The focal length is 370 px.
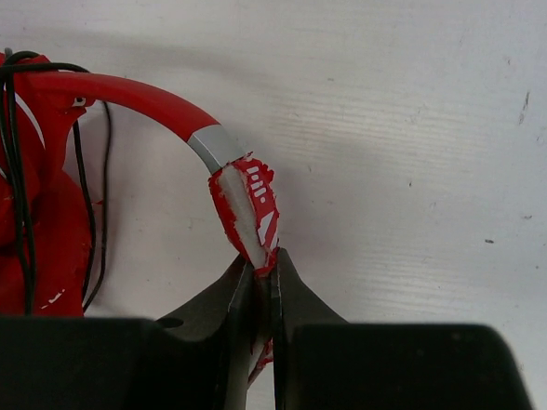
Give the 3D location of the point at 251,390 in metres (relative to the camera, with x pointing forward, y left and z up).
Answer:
(0.223, 0.014, -0.116)

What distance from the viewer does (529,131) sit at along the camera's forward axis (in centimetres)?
18.0

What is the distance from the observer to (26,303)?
0.165 m

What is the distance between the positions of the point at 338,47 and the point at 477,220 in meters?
0.117

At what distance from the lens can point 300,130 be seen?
19.9 centimetres

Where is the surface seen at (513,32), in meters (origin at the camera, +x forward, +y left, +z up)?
(0.176, -0.116, 0.084)

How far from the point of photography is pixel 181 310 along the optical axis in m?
0.086

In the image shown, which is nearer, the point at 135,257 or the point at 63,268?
the point at 63,268

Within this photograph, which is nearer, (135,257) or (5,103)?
(5,103)

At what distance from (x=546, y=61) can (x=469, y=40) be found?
38mm

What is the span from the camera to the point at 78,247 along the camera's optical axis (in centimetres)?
18.5

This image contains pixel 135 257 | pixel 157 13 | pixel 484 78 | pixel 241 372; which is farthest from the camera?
pixel 135 257

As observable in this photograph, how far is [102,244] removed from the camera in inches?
8.95

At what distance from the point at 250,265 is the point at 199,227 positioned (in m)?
0.099

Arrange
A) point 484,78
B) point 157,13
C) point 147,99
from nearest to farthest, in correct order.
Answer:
point 147,99
point 484,78
point 157,13

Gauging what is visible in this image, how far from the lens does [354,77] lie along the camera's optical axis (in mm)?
191

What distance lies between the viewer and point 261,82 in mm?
199

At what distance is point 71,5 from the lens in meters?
0.211

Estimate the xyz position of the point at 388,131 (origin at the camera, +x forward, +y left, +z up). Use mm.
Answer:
(191, -60, 38)

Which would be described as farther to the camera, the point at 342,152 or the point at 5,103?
the point at 342,152

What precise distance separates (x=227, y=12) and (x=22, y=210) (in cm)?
13.9

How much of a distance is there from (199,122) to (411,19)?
129 mm

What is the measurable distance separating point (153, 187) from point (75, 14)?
107 millimetres
